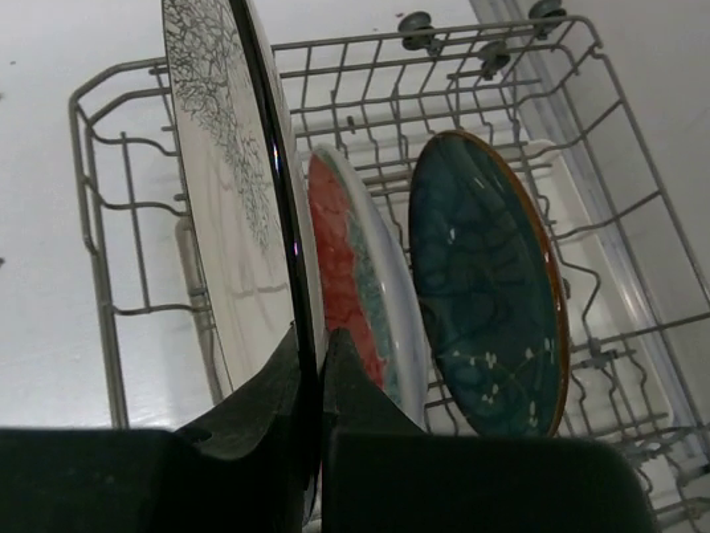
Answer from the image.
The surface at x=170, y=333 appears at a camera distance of 45.3 cm.
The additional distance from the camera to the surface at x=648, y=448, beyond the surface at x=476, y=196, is 13.7 cm.
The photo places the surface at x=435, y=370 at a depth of 43.6 cm.
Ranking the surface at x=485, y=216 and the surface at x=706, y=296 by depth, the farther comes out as the surface at x=706, y=296.
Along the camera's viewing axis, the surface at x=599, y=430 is 44.4 cm out.
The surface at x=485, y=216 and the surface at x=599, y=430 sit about 25.1 cm from each other.
